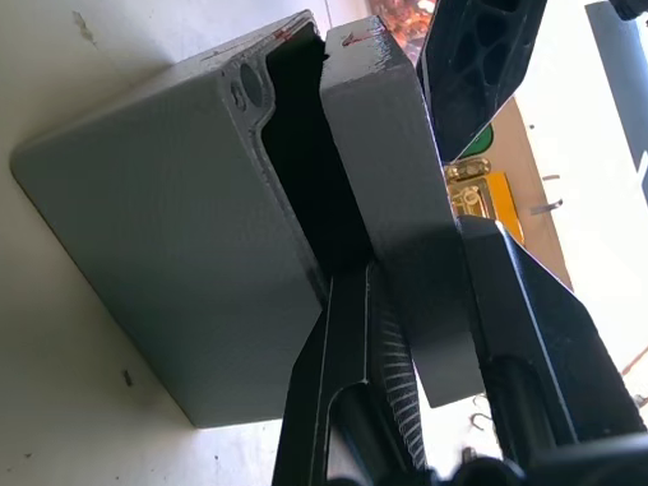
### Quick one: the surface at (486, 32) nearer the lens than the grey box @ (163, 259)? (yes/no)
No.

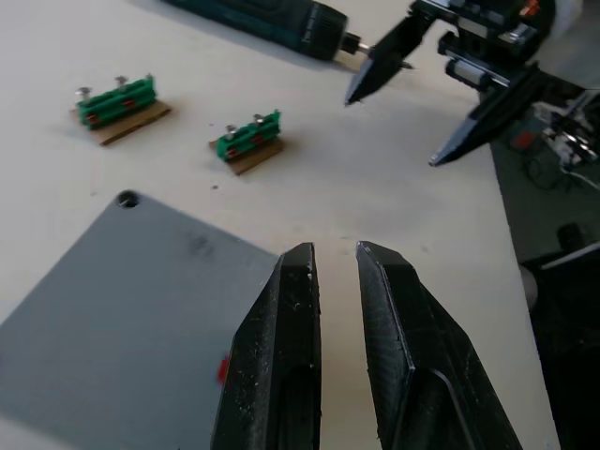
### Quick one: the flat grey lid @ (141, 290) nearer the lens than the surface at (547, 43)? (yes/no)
Yes.

